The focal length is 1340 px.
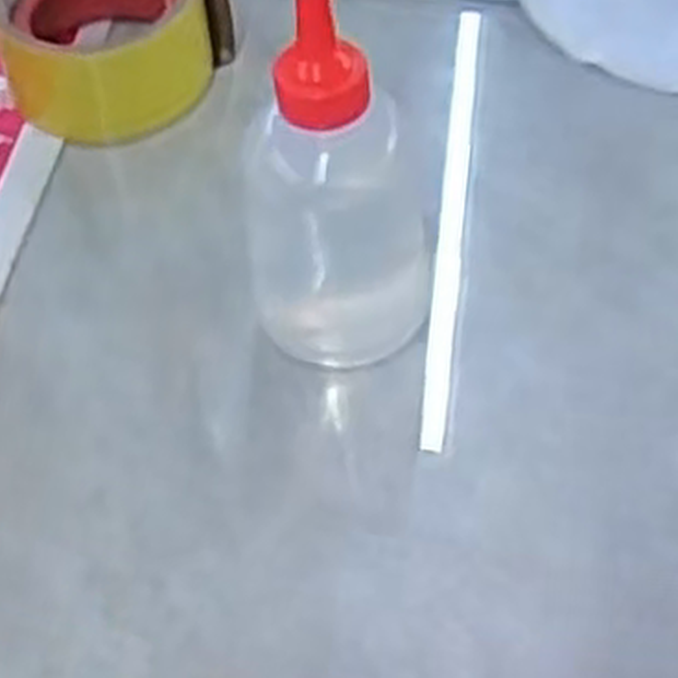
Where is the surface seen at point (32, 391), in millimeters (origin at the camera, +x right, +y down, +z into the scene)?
(-113, 19, 494)

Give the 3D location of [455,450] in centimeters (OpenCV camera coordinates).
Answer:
(4.1, 3.9, 46.8)

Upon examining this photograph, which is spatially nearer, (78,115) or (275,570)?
(275,570)

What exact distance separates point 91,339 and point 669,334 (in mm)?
216

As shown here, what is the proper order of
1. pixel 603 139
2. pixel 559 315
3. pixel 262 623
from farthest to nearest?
pixel 603 139
pixel 559 315
pixel 262 623

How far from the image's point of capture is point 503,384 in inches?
19.03

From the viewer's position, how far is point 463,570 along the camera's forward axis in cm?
43.4

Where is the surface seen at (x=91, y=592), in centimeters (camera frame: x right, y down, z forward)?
(-8.2, 8.3, 43.9)

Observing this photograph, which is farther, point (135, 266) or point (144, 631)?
point (135, 266)

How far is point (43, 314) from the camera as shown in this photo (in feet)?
1.694

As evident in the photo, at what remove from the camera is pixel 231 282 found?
0.507 m

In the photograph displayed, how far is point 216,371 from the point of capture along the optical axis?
49.1 centimetres

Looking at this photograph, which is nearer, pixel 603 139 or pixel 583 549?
pixel 583 549

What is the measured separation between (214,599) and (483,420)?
11.5 cm

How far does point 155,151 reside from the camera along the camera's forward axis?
1.904 ft

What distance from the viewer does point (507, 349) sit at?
19.48 inches

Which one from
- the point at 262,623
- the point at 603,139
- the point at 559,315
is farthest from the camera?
the point at 603,139

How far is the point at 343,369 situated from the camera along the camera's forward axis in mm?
485

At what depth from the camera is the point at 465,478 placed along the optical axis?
0.460m

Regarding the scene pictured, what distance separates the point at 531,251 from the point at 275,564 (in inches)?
6.71

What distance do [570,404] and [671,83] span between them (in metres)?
0.181

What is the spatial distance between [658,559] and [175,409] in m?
0.177

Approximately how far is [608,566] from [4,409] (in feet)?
0.726
